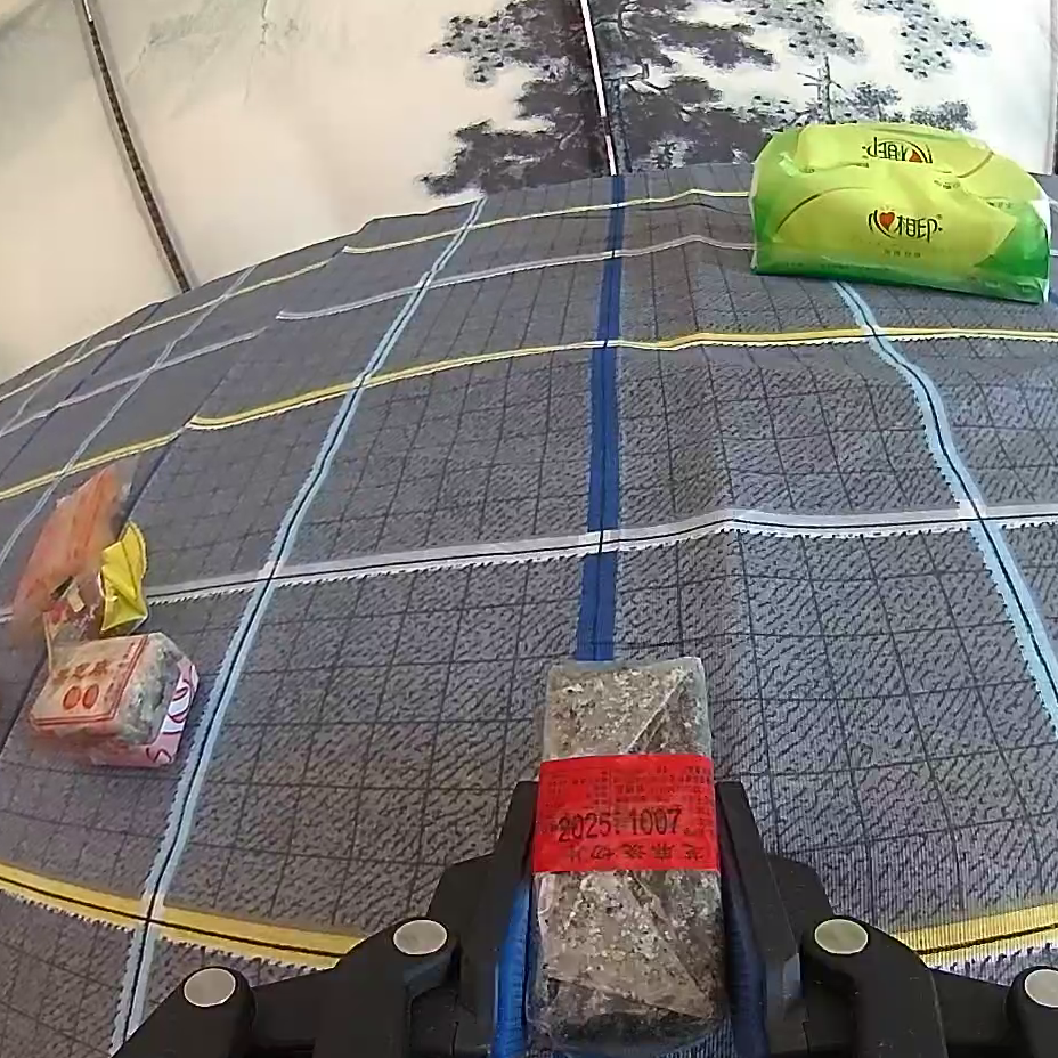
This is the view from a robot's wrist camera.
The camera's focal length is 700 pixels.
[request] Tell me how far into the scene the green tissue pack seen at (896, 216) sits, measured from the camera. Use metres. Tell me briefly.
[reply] 0.240 meters or so.
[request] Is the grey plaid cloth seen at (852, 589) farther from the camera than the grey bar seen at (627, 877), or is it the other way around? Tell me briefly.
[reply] The farther one is the grey plaid cloth.
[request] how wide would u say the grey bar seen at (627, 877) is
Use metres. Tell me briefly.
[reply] Best guess: 0.026 meters.
